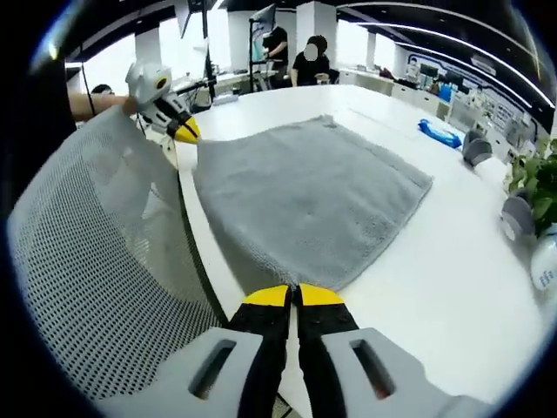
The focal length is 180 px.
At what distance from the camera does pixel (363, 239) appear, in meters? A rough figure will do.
Approximately 0.20 m.

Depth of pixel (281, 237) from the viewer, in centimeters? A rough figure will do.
Approximately 20 cm.

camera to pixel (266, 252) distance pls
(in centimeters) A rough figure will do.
Approximately 19 cm.

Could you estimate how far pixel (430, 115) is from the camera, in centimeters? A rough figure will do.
Approximately 70 cm.

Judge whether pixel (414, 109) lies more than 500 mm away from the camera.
Yes.

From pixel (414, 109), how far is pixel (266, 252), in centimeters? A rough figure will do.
Approximately 106 cm.

